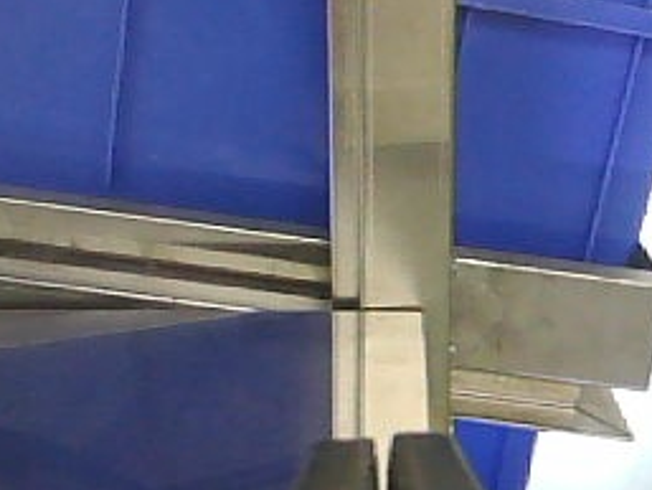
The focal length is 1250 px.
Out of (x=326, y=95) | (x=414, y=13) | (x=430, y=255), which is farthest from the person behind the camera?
(x=326, y=95)

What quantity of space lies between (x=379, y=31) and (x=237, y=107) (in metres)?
0.136

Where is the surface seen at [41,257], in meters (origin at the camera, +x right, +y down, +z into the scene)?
(-0.153, 0.007, 0.693)

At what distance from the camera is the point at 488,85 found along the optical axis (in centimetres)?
70.1

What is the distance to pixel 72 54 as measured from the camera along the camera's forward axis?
0.711 metres

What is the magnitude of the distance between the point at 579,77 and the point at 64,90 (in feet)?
0.950

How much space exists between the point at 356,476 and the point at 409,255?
0.526 m

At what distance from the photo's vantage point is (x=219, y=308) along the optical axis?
2.183ft

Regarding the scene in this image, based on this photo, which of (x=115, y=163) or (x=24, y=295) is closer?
(x=24, y=295)

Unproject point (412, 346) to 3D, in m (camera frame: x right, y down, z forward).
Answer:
(0.042, 0.049, 0.606)

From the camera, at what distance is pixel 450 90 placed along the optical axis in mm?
608

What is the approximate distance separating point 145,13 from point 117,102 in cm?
5.4

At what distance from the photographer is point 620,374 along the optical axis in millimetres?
709

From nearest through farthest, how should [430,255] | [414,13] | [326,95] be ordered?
[414,13] < [430,255] < [326,95]

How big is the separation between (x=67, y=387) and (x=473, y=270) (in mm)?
238

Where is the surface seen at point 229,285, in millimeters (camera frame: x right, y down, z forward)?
(-51, 22, 680)

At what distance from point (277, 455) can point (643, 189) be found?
12.49 inches

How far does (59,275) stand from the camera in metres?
0.673

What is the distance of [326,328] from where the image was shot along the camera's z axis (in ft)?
2.057

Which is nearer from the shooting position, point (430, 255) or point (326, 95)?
point (430, 255)

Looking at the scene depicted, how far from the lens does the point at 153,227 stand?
0.691 meters

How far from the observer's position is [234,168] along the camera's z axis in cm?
72.8
